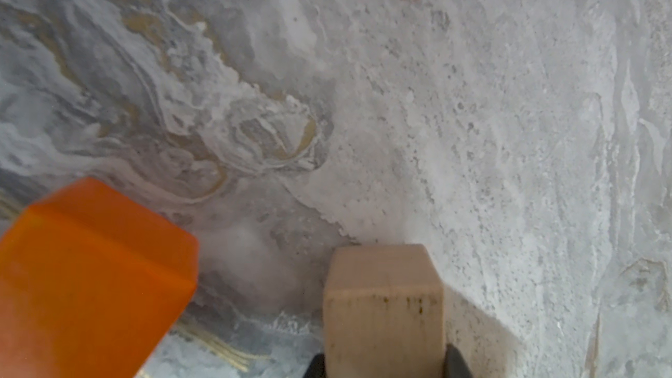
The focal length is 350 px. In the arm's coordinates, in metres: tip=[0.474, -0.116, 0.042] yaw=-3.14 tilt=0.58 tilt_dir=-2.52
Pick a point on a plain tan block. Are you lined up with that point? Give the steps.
Plain tan block: at (385, 326)
Where the gripper would land: (385, 363)
Error right in the picture ≈ -0.006 m
Error up in the picture ≈ 0.018 m
Picture right, in the arm's axes = (cos(yaw), sin(yaw)) = (cos(-3.14), sin(-3.14)) = (-1.000, -0.002)
Picture up, in the arm's axes = (-sin(yaw), cos(yaw)) = (0.002, -1.000)
Move = error right × picture right + error up × picture up = -0.006 × (-1.000, -0.002) + 0.018 × (0.002, -1.000) = (0.006, -0.018) m
Goal = tip + move = (0.474, -0.116) + (0.006, -0.018) = (0.480, -0.134) m
Length of the move = √(0.006² + (-0.018)²) = 0.019 m
Lined up (within 0.02 m)? 0.019 < 0.02, so yes
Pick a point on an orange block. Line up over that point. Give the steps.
Orange block: at (14, 374)
Where the gripper would land: (385, 363)
Error right in the picture ≈ -0.070 m
Error up in the picture ≈ 0.023 m, ignoring height (the point only appears below the landing spot because of the viewpoint)
Picture right, in the arm's axes = (cos(yaw), sin(yaw)) = (cos(-3.14), sin(-3.14)) = (-1.000, -0.002)
Picture up, in the arm's axes = (-sin(yaw), cos(yaw)) = (0.002, -1.000)
Move = error right × picture right + error up × picture up = -0.070 × (-1.000, -0.002) + 0.023 × (0.002, -1.000) = (0.070, -0.023) m
Goal = tip + move = (0.474, -0.116) + (0.070, -0.023) = (0.544, -0.139) m
Length of the move = √(0.070² + (-0.023)²) = 0.074 m
Lined up before the move (within 0.02 m)? 0.074 ≥ 0.02, so no
